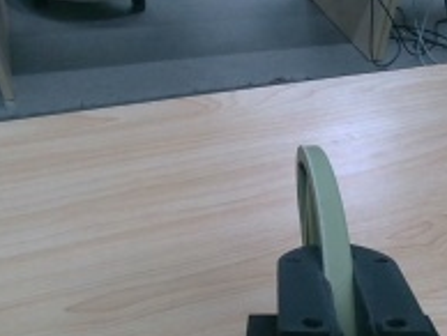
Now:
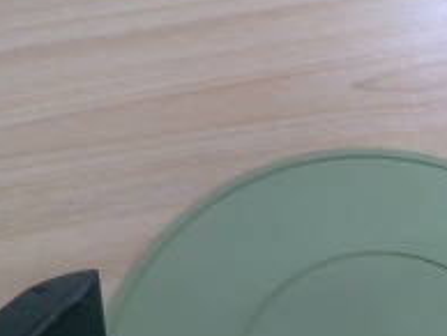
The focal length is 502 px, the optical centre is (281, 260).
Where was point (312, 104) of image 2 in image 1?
[33, 325]
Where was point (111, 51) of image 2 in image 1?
out of view
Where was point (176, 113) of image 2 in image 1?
out of view
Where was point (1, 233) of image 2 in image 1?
out of view
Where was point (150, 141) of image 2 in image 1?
out of view
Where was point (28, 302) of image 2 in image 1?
on the gripper
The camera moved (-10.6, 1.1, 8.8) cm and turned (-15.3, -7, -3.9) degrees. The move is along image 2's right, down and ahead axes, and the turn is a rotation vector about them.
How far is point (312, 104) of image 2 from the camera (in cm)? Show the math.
Same point in image 1: (33, 325)
Lens distortion: small
Corrected for the turn = (33, 325) rotated by (15.3, 7, 3.9) degrees = (105, 176)
Parallax in x = 105 − 312 = -207 px
Pixels from centre = 105 − 281 = -176 px
Depth = (focal length × move right − pixels from centre × move ahead) / parallax = (502 × (-10.6) − (-176) × 8.8) / (-207) = (-5321.2 − (-1548.8)) / (-207) = -3772.4 / (-207) = 18.2 cm
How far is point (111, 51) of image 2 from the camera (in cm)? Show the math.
Same point in image 1: out of view, so can't triangulate
Depth by eye ≈ 18.7 cm
